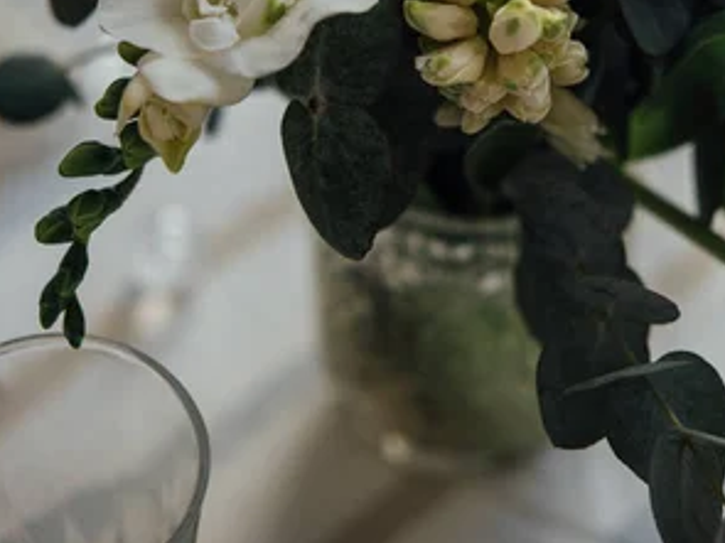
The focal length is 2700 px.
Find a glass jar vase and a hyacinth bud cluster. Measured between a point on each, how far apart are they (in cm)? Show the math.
Glass jar vase: at (433, 342), depth ≈ 84.0 cm
Hyacinth bud cluster: at (495, 1), depth ≈ 59.8 cm
Gap across the image ≈ 10.3 cm
Depth gap = 84.0 − 59.8 = 24.2 cm
Total distance = √(gap across the image² + depth gap²) = √(10.3² + 24.2²) = 26.3 cm
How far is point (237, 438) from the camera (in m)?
0.868
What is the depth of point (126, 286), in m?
0.909
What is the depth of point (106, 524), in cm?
68.9
